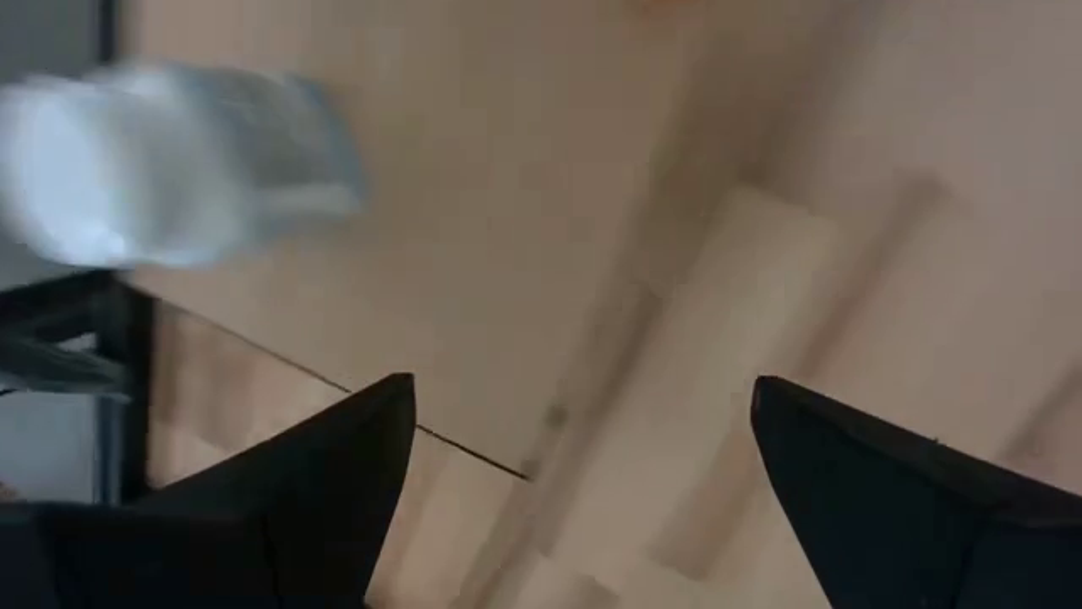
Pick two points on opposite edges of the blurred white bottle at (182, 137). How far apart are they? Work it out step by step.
True span: about 5.5 cm
Endpoints: (182, 65), (182, 266)
Span in the image = 266 - 65 = 201 px
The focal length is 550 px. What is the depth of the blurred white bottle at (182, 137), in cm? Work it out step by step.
Depth = focal length * true span / span in the image = 550 * 5.5 / 201 = 15.0 cm
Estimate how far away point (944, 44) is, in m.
0.172
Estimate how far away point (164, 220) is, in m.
0.137
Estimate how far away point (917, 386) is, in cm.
20.8
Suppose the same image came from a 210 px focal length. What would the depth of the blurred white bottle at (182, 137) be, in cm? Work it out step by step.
Depth = focal length * true span / span in the image = 210 * 5.5 / 201 = 5.7 cm
